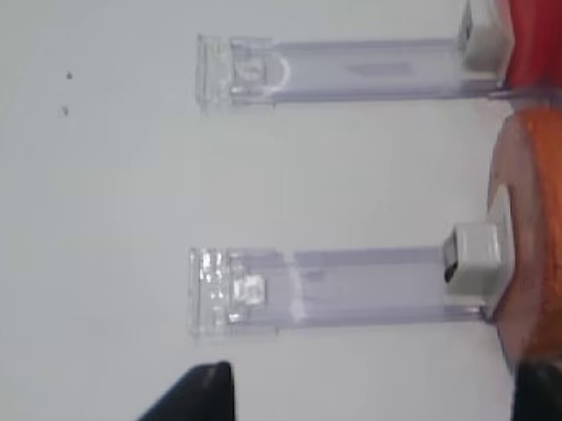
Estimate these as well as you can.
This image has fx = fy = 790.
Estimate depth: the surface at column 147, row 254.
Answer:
35.6 centimetres
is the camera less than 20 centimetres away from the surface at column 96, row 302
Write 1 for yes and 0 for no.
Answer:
0
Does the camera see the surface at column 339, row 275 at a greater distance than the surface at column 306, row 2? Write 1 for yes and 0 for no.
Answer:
0
